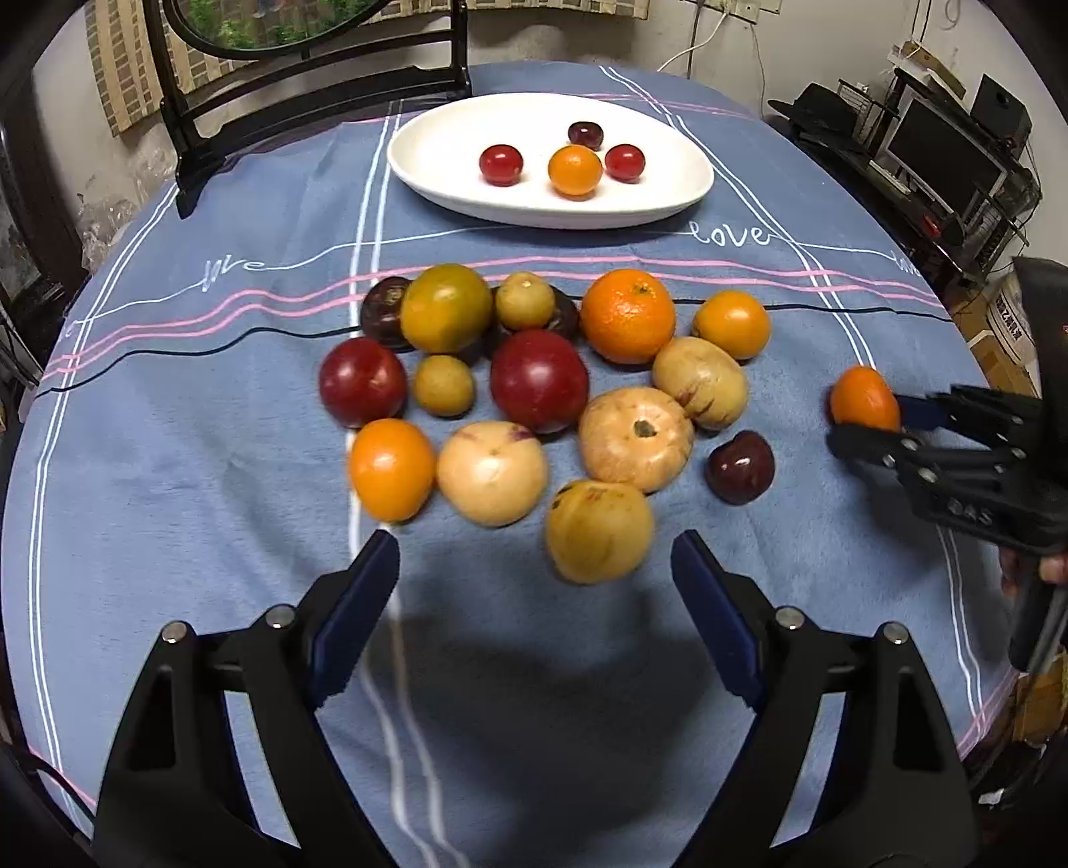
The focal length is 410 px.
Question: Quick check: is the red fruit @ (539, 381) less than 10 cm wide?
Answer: Yep.

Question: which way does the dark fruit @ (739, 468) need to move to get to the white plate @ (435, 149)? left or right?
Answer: Left.

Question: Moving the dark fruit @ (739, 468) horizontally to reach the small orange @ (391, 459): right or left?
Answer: Left.

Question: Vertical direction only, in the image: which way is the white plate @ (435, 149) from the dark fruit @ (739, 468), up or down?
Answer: Up.

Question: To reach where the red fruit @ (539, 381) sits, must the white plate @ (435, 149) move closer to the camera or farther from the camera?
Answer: Closer.

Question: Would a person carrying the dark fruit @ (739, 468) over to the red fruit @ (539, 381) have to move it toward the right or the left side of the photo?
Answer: Left.

